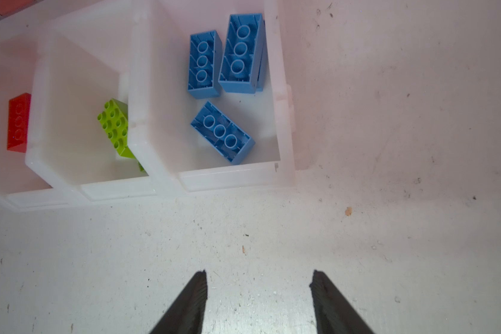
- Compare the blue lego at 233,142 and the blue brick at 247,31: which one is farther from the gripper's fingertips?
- the blue brick
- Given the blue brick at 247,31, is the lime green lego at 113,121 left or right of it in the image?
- left
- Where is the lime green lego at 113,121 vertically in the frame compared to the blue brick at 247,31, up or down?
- down
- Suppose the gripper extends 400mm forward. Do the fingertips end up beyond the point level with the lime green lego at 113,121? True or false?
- true
